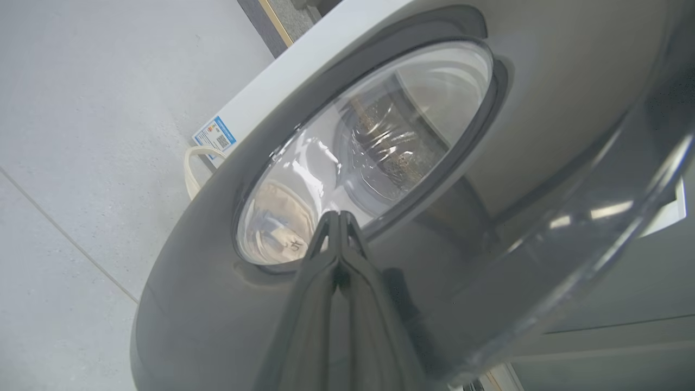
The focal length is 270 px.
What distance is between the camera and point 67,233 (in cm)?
44.7

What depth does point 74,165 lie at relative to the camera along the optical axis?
0.488 metres

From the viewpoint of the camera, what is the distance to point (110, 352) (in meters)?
0.442

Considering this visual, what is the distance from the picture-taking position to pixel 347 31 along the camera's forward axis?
0.417m

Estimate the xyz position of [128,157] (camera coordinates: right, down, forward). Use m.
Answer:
(-0.484, -0.070, 0.572)

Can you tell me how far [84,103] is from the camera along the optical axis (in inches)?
21.10

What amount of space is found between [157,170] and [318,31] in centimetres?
48.4

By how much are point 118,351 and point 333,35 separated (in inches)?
26.22

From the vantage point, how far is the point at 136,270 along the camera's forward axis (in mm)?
515

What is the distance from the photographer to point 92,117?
1.769ft

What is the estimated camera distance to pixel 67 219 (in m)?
0.453

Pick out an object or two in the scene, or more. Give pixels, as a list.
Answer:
- blue sticker (214, 136)

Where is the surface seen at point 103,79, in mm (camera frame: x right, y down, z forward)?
(-559, -252, 581)

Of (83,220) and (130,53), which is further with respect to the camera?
(130,53)

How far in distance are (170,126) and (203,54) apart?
32.2 cm

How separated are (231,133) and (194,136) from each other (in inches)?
4.92
